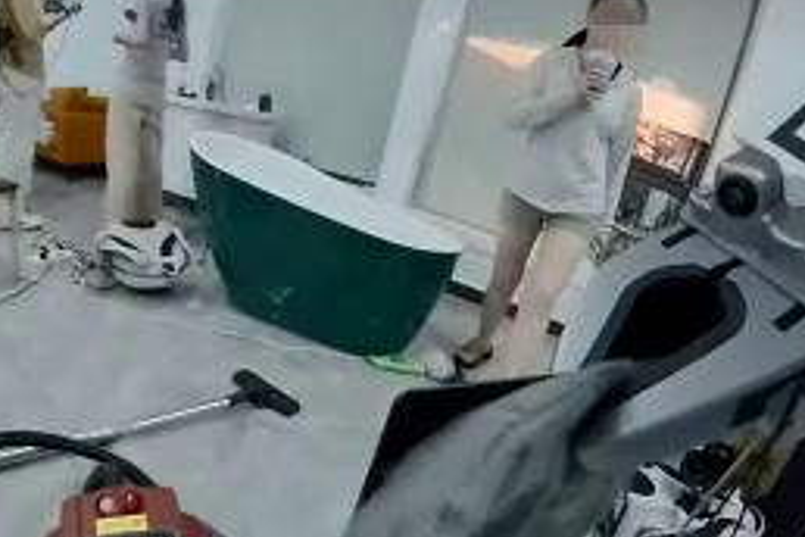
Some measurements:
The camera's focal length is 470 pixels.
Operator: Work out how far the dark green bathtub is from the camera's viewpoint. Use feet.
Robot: 5.7
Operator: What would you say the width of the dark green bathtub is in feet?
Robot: 3.4
